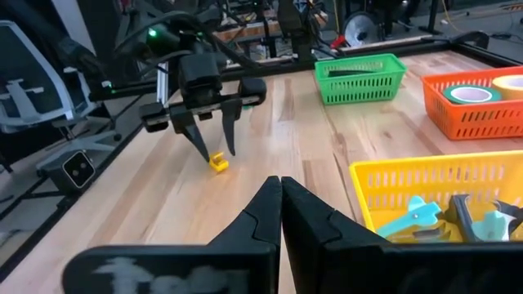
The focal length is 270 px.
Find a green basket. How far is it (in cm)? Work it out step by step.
Pixel: (368, 86)
Opposite edges: (318, 82), (402, 75)
Apparent span = sqrt((402 - 318)^2 + (82 - 75)^2) = 84 px
Actual span ≈ 13.9 cm
Distance = focal length * actual span / apparent span = 270 * 13.9 / 84 = 44.7 cm
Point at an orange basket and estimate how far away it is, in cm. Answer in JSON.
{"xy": [487, 121], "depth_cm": 31.9}
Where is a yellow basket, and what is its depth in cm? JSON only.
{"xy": [480, 175], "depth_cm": 23.8}
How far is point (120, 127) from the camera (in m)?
2.688
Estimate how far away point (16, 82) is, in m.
1.695
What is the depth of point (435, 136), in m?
0.361
